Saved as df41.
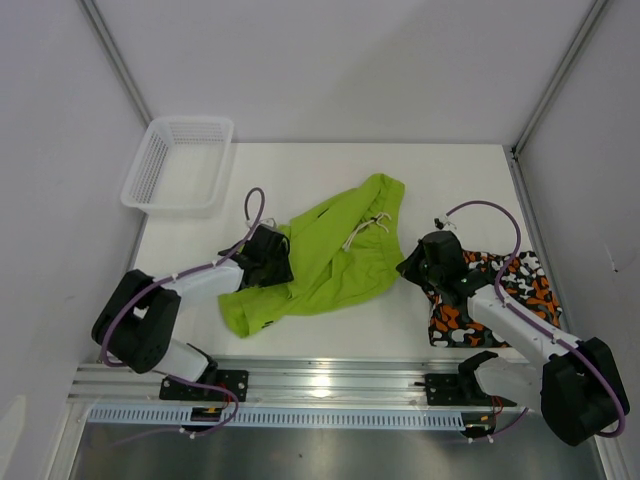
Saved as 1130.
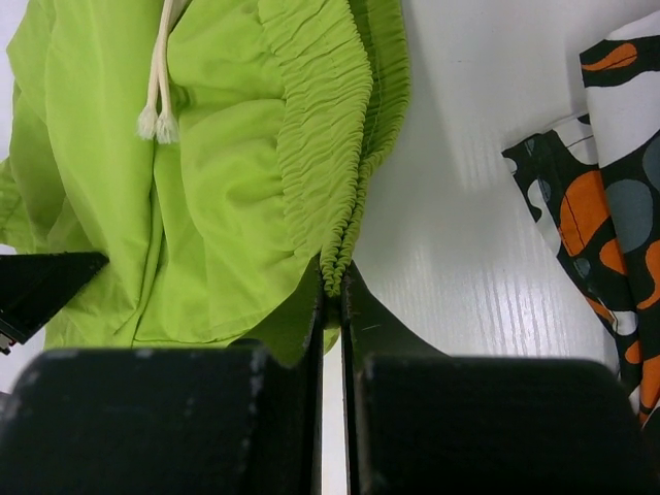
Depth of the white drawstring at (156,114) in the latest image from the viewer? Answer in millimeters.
261 mm
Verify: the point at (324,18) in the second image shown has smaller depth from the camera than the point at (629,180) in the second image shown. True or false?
False
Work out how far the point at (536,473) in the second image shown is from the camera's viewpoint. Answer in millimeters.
30 mm
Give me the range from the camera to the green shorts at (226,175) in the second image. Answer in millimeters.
222 mm
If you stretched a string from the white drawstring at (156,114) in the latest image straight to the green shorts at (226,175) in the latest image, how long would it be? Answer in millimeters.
82 mm
